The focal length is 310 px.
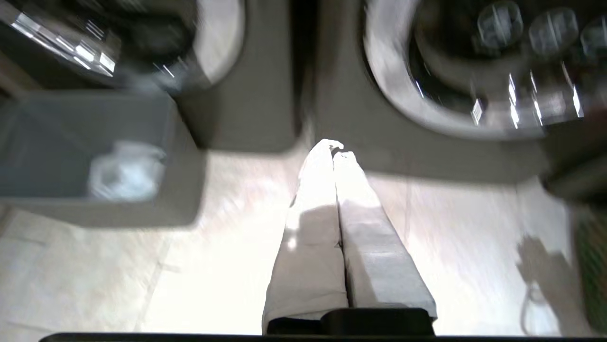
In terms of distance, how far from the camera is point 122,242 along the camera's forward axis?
3.032ft

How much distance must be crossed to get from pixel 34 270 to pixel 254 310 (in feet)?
2.25

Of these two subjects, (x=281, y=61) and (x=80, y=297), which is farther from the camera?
(x=80, y=297)

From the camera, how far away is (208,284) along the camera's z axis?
2.832ft

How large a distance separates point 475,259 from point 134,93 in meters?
0.97

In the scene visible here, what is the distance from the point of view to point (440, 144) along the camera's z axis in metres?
0.73

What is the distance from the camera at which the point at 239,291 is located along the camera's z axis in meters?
0.85

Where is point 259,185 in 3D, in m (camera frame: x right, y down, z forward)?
(-0.141, 0.035, 0.973)

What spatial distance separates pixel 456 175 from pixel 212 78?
698mm

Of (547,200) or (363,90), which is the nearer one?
(363,90)

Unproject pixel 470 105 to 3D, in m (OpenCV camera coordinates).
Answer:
(0.329, -0.136, 0.607)

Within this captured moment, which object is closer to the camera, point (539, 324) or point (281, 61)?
point (281, 61)

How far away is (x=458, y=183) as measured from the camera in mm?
932

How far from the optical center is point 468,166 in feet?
2.70

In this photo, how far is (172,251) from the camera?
2.968ft

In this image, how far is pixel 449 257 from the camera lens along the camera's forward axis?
2.820 feet

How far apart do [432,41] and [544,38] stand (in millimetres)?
160

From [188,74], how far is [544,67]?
2.093 feet

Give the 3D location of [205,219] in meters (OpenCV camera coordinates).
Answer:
(-0.301, 0.138, 0.937)

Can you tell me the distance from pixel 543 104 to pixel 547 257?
1.649ft

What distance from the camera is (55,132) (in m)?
0.81
